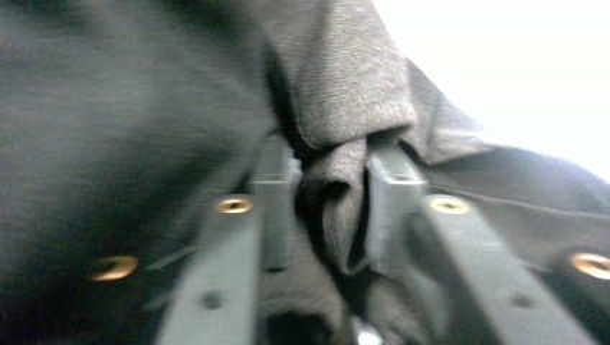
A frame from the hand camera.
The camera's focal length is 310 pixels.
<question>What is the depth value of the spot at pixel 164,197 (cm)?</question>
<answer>9.8</answer>
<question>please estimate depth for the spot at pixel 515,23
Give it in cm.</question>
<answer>22.9</answer>
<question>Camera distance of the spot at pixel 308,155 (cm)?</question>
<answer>13.1</answer>
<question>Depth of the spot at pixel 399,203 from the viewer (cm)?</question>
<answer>8.8</answer>
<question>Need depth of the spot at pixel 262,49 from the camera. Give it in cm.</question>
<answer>13.7</answer>
